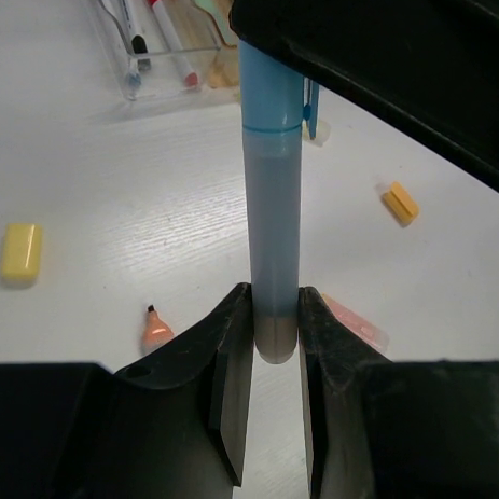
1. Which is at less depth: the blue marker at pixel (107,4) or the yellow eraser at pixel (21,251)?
The yellow eraser.
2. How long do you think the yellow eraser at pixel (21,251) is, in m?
0.046 m.
